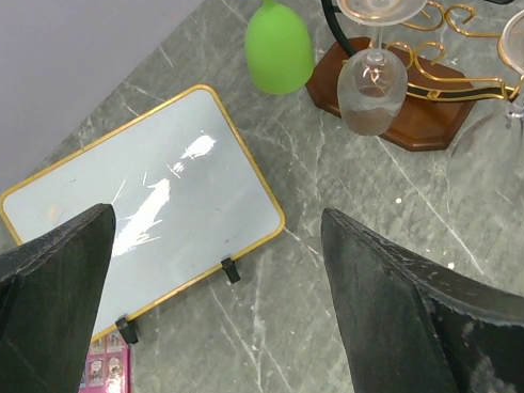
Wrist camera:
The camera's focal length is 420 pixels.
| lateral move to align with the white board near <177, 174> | 5.7 cm to the left |
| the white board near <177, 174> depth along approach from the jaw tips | 23.9 cm |
